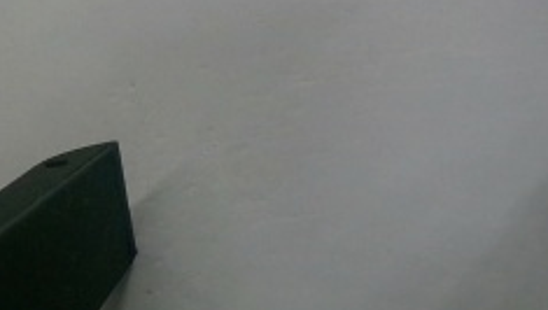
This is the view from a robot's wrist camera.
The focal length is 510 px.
Euclidean distance the point at column 61, row 164 to the point at column 166, row 54 (inches) = 2
Euclidean distance the point at column 283, row 217 to the point at column 546, row 122 (inches) = 2
Euclidean distance the point at column 50, row 120 to the point at column 388, row 278 (inches) = 3
the point at column 546, row 122 z distance from camera (inches) = 4
farther from viewpoint the point at column 283, row 217 vs the point at column 166, row 54 = point at column 166, row 54
the point at column 15, row 187 distance to camera (inches) = 3
shallower of the point at column 388, row 278 and the point at column 50, row 120 = point at column 388, row 278
depth of the point at column 61, row 164 (inches) = 3
